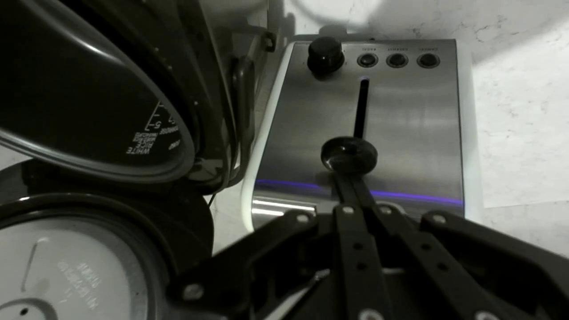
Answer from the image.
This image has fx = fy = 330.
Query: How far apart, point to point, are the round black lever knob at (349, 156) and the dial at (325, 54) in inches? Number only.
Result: 4
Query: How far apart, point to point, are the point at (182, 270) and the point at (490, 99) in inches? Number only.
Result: 13
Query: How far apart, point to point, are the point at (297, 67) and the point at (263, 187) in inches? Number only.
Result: 4
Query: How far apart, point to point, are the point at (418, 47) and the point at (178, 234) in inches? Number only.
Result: 10
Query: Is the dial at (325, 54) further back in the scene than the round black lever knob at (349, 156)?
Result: Yep.
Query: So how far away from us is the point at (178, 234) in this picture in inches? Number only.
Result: 11
